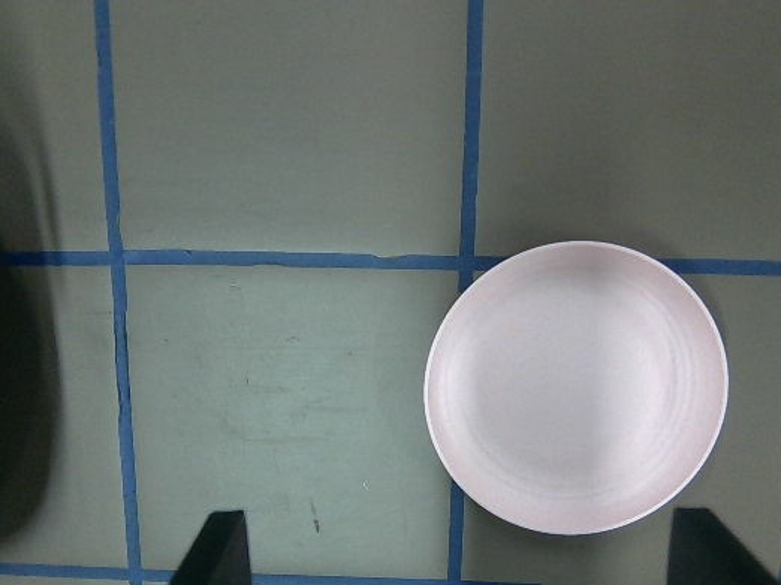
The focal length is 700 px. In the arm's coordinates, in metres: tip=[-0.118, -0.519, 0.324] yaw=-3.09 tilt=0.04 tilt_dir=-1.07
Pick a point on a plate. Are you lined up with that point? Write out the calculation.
Plate: at (575, 386)
Where the gripper would land: (444, 338)
Error right in the picture ≈ 0.090 m
Error up in the picture ≈ -0.039 m
Picture right, in the arm's axes = (cos(yaw), sin(yaw)) = (cos(-3.09), sin(-3.09)) = (-0.999, -0.052)
Picture up, in the arm's axes = (-sin(yaw), cos(yaw)) = (0.052, -0.999)
Move = error right × picture right + error up × picture up = 0.090 × (-0.999, -0.052) + (-0.039) × (0.052, -0.999) = (-0.092, 0.034) m
Goal = tip + move = (-0.118, -0.519) + (-0.092, 0.034) = (-0.210, -0.485) m
Distance to move = √((-0.092)² + 0.034²) = 0.098 m
Lined up (within 0.02 m)? 0.098 ≥ 0.02, so no
